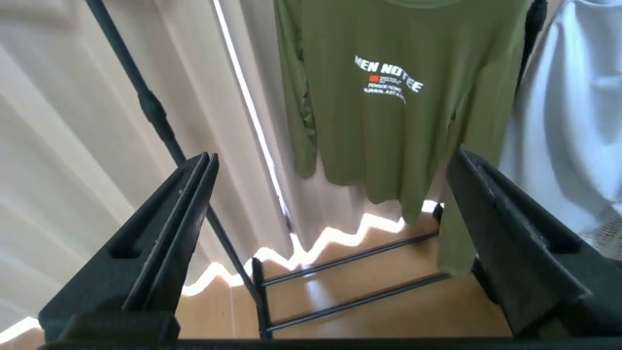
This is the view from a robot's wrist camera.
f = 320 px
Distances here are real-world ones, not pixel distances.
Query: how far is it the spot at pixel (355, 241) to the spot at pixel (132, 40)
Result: 97.9 cm
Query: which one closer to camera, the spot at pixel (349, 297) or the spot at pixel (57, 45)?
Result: the spot at pixel (57, 45)
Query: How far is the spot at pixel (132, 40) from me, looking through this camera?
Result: 60.3 cm
